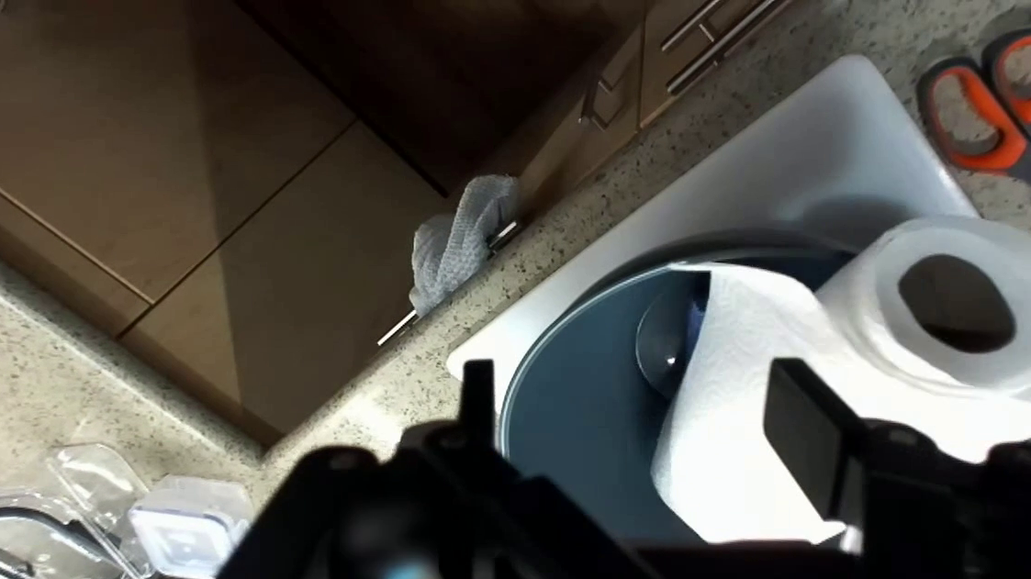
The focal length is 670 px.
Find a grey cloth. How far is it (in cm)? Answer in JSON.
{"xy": [450, 250], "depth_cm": 59.8}
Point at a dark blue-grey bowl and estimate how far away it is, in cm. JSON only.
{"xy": [585, 409], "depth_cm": 46.9}
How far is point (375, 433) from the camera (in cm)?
63.2
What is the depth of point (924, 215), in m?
0.416
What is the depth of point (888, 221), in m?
0.424
